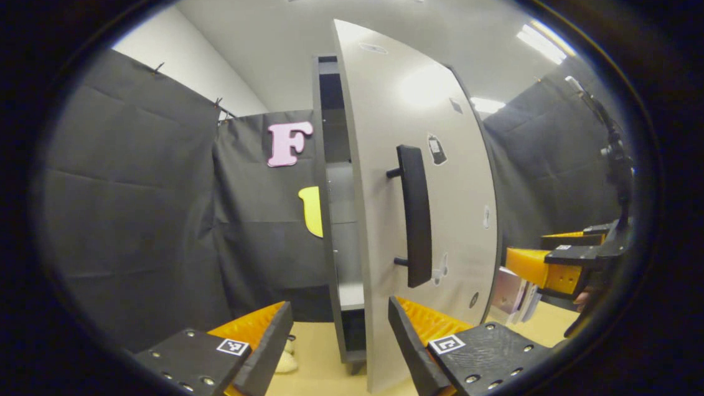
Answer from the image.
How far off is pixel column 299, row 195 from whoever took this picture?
100.0 cm
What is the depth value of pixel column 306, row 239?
94.4 cm
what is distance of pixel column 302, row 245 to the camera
93.2 cm
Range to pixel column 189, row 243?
66.5 cm
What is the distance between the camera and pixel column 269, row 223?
92.6 cm
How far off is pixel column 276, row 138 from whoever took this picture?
107.2 cm
